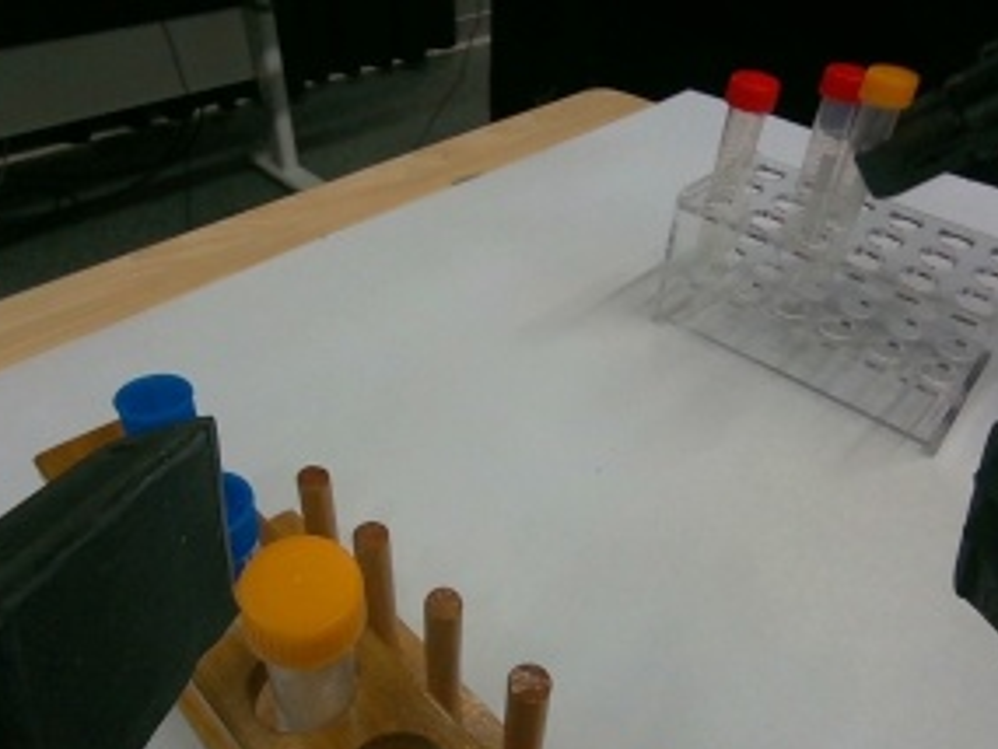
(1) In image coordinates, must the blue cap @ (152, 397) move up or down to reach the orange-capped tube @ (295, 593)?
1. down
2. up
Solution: 1.
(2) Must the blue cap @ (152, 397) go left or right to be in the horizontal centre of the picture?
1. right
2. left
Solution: 1.
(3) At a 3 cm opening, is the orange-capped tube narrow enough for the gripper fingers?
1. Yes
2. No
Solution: 1.
